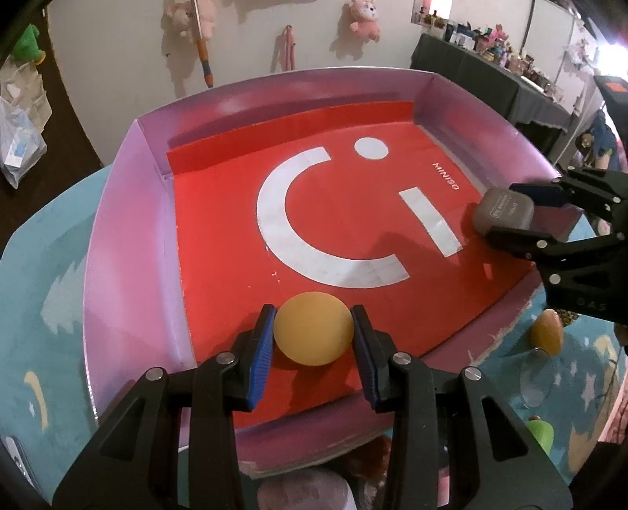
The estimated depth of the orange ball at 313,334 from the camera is 10.4 cm.
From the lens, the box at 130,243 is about 10.5 cm away.
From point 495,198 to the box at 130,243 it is 24.4 cm.
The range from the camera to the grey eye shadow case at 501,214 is 13.5 cm.
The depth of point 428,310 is 12.9 cm.
